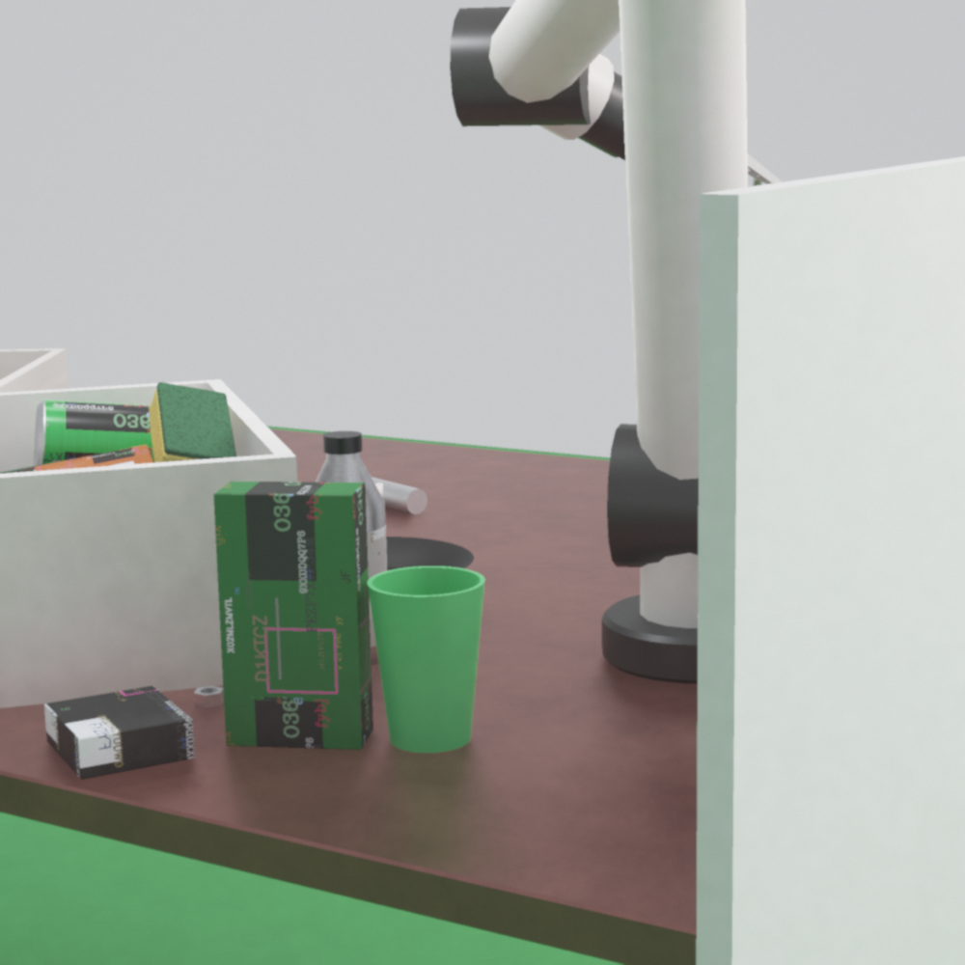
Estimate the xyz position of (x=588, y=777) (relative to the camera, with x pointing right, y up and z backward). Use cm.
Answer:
(6.8, -18.9, -120.3)

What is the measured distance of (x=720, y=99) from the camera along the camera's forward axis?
1.26 meters

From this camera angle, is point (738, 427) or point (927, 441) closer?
point (738, 427)

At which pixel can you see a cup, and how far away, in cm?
(427, 653), 123.0 cm

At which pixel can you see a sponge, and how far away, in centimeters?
[190, 424], 152.6 centimeters

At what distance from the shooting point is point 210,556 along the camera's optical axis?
1382 mm

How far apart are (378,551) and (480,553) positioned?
0.36 metres

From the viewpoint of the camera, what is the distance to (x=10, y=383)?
5.838 feet

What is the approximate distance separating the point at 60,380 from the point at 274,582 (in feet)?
2.66

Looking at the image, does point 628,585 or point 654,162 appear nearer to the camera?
point 654,162

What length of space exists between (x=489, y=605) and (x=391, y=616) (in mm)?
381

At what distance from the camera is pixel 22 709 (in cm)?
135.7

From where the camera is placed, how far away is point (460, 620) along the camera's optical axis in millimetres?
1232

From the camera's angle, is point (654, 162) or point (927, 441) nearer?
point (927, 441)

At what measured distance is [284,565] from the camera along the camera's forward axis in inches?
48.83

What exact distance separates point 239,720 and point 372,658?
7.68 inches

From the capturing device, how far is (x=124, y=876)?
3039mm

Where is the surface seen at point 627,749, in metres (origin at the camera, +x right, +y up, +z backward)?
(0.097, -0.178, -1.252)

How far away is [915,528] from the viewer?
45.75 inches
